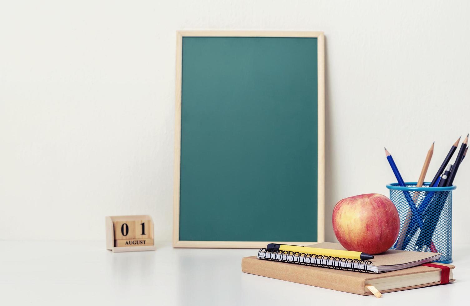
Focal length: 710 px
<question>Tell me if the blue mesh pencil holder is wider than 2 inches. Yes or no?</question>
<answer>yes</answer>
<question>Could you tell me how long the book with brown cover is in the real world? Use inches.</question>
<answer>close to 9.1 inches</answer>
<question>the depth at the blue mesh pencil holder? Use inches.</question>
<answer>About 35.7 inches from the camera.</answer>
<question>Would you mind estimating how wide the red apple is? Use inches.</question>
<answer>3.1 inches or so.</answer>
